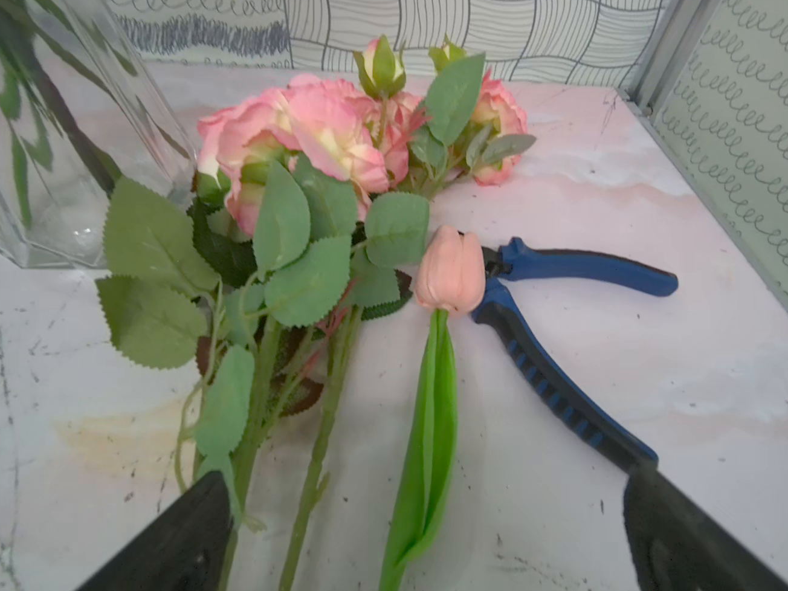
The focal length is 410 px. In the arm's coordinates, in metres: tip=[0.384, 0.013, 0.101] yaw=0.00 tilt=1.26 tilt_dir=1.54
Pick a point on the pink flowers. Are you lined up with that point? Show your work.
Pink flowers: at (297, 135)
Where the gripper would land if lowered vertically: (401, 560)
Error right in the picture ≈ -0.056 m
Error up in the picture ≈ 0.123 m
Picture right, in the arm's axes = (cos(yaw), sin(yaw)) = (cos(0.00), sin(0.00)) = (1.000, 0.000)
Picture up, in the arm's axes = (-sin(yaw), cos(yaw)) = (0.000, 1.000)
Move = error right * picture right + error up * picture up = -0.056 * (1.000, 0.000) + 0.123 * (0.000, 1.000) = (-0.056, 0.123) m
New position = tip + move = (0.384, 0.013) + (-0.056, 0.123) = (0.328, 0.136) m
Distance to move = sqrt((-0.056)^2 + 0.123^2) = 0.135 m
Lined up (within 0.02 m)? 0.135 >= 0.02, so no
